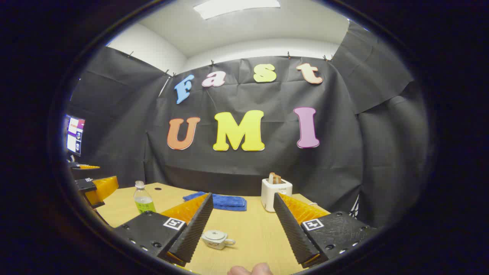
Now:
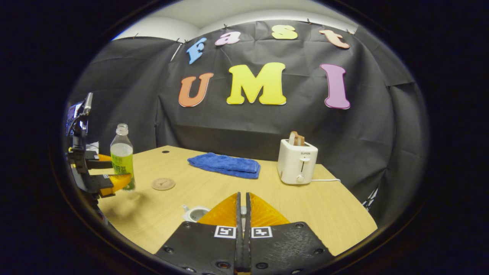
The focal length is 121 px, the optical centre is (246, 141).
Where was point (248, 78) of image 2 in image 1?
[232, 126]
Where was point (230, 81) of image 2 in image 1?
[216, 129]
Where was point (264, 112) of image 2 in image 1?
[246, 157]
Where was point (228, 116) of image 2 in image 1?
[215, 161]
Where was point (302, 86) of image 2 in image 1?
[278, 131]
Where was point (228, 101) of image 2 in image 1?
[214, 148]
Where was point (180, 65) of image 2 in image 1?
[168, 102]
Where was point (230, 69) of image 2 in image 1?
[215, 116]
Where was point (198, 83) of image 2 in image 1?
[185, 126]
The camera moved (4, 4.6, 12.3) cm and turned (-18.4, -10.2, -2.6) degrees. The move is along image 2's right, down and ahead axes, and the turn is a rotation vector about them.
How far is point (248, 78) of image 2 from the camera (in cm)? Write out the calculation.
Same point in image 1: (232, 126)
Lens distortion: too large to triangulate
Depth ≈ 62.9 cm
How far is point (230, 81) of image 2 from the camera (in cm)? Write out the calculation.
Same point in image 1: (216, 129)
Lens distortion: too large to triangulate
Depth ≈ 67.5 cm
